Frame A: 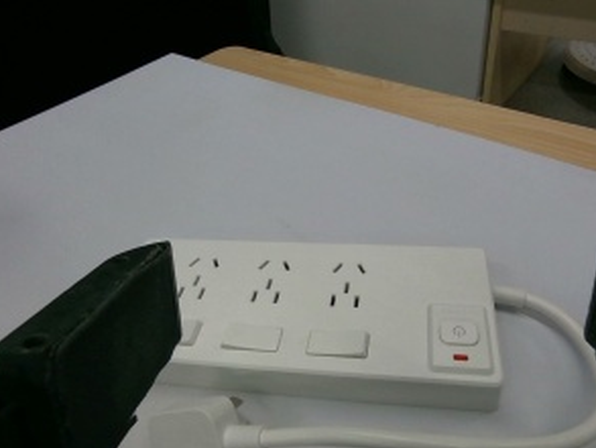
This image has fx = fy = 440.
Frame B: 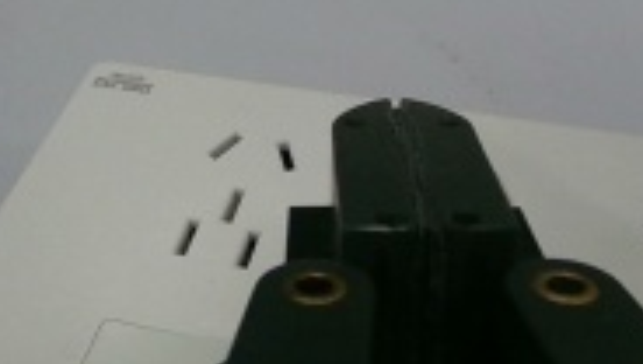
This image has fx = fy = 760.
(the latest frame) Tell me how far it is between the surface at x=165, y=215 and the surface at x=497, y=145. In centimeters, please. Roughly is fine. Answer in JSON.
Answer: {"result_cm": 7}
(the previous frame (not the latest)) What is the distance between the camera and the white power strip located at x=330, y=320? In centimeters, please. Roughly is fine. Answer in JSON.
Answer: {"result_cm": 23}
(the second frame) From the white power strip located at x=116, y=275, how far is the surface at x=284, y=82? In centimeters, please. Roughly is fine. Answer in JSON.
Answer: {"result_cm": 8}
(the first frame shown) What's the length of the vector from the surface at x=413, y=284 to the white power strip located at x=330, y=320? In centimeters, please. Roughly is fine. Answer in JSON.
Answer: {"result_cm": 5}
